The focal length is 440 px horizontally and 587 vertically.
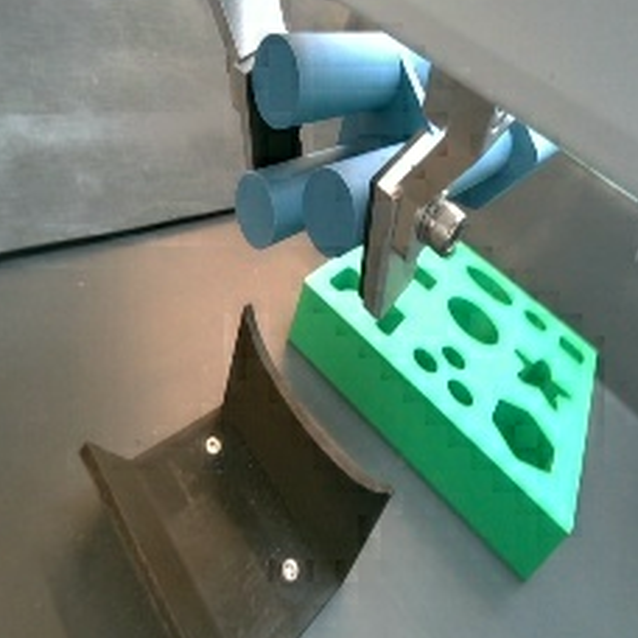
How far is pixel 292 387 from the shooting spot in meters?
0.35

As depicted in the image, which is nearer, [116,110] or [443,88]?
[443,88]

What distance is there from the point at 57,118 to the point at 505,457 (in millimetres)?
401

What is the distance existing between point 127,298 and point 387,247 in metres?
0.28

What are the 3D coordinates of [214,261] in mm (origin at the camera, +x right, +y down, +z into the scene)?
(-100, -41, 411)

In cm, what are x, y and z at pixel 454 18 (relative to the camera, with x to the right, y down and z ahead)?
(2.2, -3.7, 7.2)

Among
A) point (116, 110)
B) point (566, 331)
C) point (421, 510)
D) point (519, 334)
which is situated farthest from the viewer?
point (566, 331)

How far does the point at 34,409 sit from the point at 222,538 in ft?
0.43

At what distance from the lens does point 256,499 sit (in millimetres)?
271

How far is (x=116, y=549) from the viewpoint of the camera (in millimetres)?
231

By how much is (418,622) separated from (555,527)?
0.10 meters

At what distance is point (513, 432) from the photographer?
0.36 metres

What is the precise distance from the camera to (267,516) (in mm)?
267

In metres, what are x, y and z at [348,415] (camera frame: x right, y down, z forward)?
(0.023, 0.058, 0.352)

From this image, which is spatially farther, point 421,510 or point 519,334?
point 519,334

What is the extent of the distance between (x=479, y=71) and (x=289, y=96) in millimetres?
62

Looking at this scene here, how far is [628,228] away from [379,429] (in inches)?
14.46

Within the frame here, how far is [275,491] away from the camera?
0.913 ft

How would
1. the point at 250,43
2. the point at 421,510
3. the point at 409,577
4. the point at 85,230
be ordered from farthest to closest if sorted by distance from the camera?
the point at 85,230, the point at 421,510, the point at 409,577, the point at 250,43

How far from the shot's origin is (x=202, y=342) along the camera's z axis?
34.4 cm

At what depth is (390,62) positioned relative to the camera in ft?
0.47

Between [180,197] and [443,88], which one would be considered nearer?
[443,88]

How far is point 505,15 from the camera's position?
0.219ft
